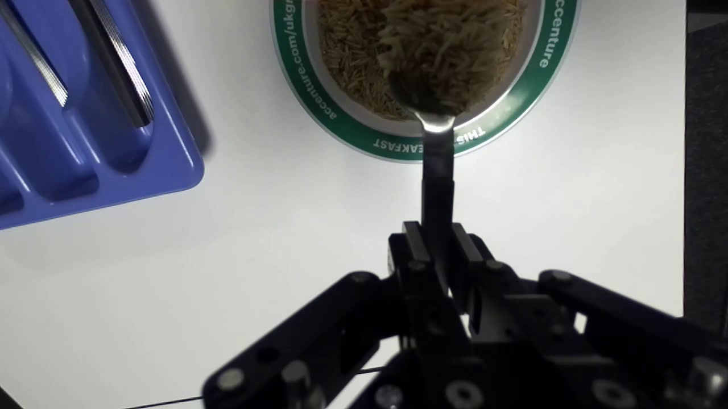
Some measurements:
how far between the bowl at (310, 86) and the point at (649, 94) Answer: around 9.0 inches
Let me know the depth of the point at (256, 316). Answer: around 15.4 inches
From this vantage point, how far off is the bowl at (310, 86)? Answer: around 9.2 inches
